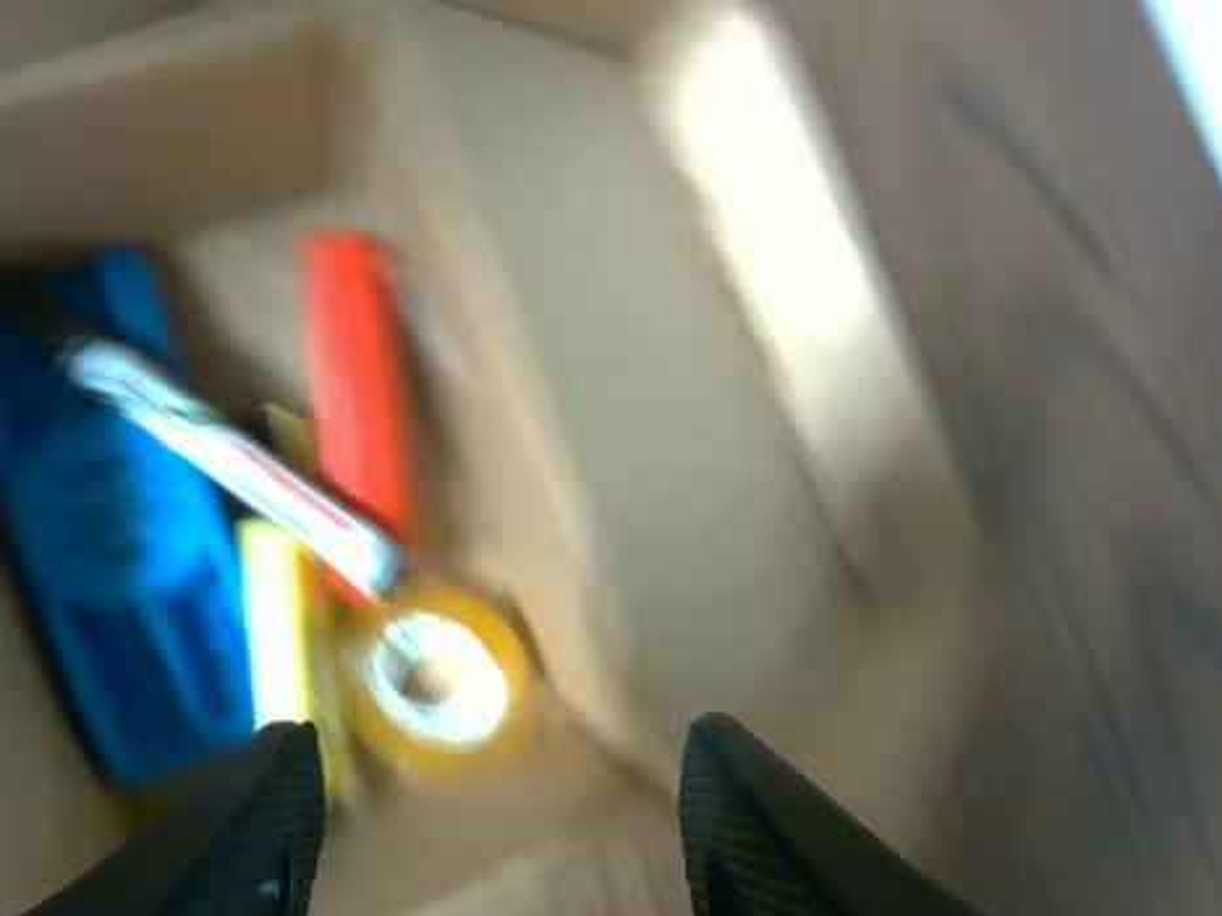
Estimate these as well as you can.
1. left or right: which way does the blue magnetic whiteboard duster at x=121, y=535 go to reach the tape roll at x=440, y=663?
right
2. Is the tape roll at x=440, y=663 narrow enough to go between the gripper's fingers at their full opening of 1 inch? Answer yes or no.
No.
